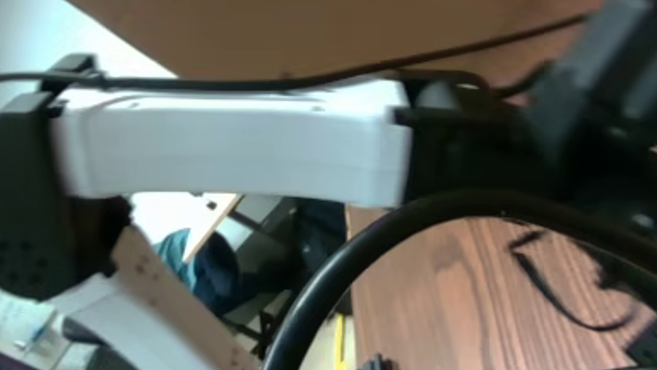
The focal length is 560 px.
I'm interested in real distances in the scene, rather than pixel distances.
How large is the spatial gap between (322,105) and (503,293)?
1.106 feet

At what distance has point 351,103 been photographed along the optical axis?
27.1 cm

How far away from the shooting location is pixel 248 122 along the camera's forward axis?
268mm

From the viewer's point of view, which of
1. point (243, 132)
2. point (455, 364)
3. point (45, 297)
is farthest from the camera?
point (455, 364)

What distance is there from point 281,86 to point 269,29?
564mm

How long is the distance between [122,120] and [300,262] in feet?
7.684

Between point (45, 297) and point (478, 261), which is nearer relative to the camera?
point (45, 297)

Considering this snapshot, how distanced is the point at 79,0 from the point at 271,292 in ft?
6.307

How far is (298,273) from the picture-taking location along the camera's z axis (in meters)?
2.581

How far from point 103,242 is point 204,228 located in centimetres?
202.5

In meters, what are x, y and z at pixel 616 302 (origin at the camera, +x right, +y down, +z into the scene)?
(0.210, 0.087, 0.429)

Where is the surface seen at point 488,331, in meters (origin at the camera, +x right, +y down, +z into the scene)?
(0.143, 0.133, 0.517)

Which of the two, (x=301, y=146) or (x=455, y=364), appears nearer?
(x=301, y=146)

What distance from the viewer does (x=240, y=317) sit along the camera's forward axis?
2636 mm

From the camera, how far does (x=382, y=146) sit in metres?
0.270

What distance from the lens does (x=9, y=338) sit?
121.80 inches

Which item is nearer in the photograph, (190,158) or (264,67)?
(190,158)

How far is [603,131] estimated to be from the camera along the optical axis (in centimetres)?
28.8

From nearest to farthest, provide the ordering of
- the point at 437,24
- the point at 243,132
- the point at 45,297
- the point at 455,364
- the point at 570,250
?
the point at 243,132 → the point at 45,297 → the point at 570,250 → the point at 455,364 → the point at 437,24

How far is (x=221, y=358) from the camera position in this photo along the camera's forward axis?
0.382 meters

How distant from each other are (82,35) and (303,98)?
92.32 inches

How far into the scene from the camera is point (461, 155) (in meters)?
0.274

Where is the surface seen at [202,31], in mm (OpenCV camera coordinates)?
(-191, -230, 827)
